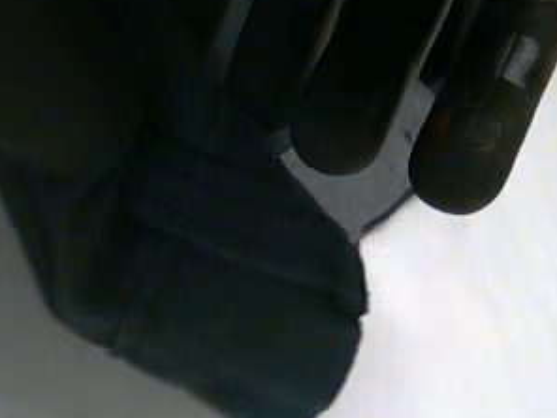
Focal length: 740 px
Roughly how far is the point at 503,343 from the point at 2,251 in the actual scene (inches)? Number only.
8.0
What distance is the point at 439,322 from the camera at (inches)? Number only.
10.6
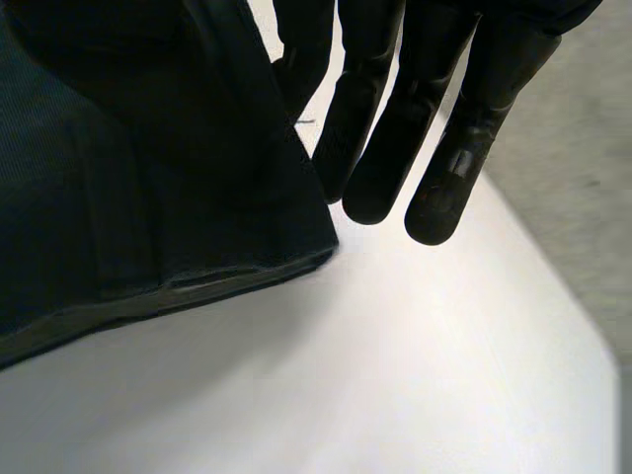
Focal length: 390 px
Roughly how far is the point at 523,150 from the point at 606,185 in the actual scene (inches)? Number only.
4.5
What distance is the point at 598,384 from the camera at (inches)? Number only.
19.5
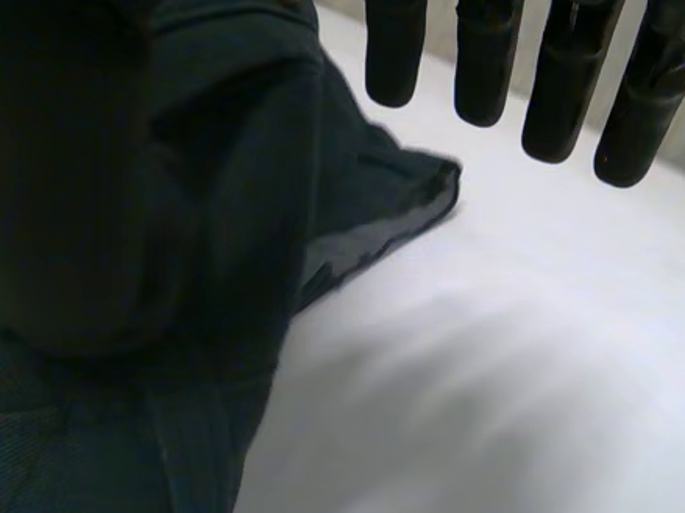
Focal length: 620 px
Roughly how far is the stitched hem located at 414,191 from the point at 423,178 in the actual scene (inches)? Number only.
0.6
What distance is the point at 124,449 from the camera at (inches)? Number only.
4.9
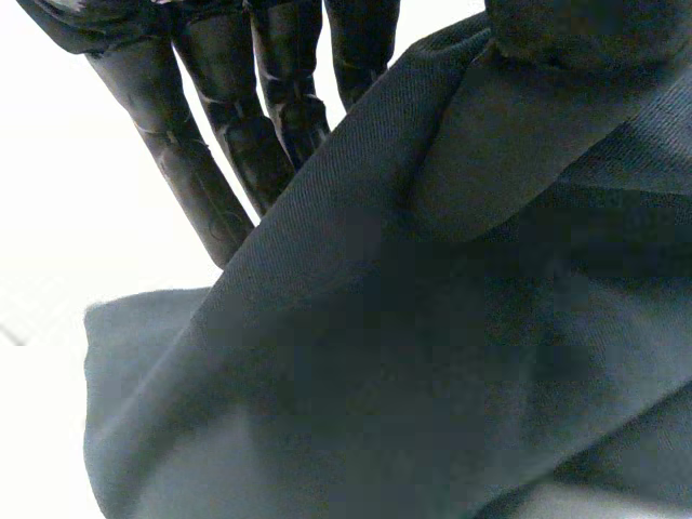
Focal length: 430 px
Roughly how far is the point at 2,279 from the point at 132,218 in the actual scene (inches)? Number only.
7.4
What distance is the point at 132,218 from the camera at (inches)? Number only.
23.8
